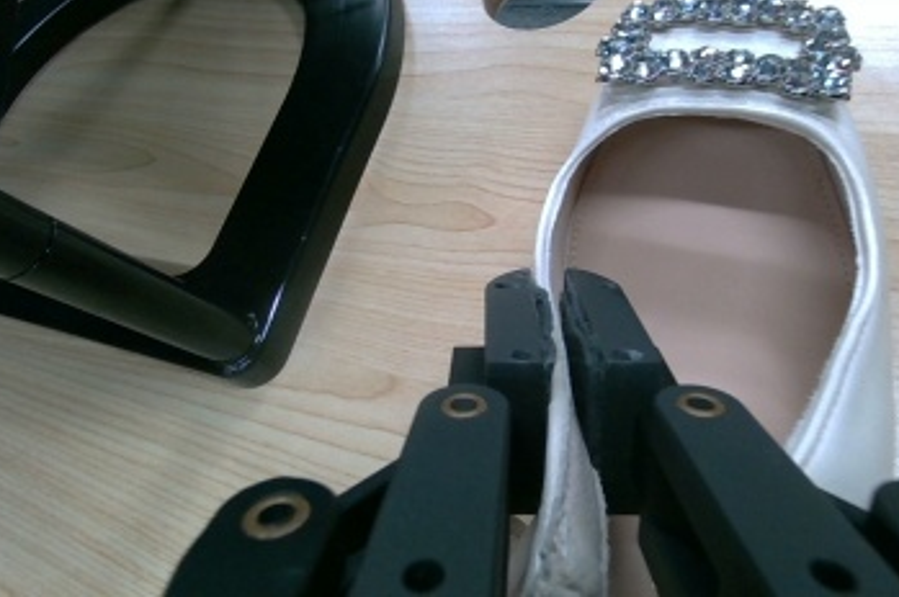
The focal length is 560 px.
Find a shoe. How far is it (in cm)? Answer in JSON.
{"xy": [712, 207], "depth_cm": 14.6}
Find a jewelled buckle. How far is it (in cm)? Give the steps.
Location: (812, 75)
Endpoints: (610, 32), (859, 53)
Apparent size = sqrt((859 - 610)^2 + (53 - 32)^2) = 250 px
Real size ≈ 4.9 cm
Distance = focal length * real size / apparent size = 560 * 4.9 / 250 = 11.0 cm
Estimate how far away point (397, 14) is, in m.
0.224
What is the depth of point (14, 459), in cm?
19.7
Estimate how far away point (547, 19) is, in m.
0.210
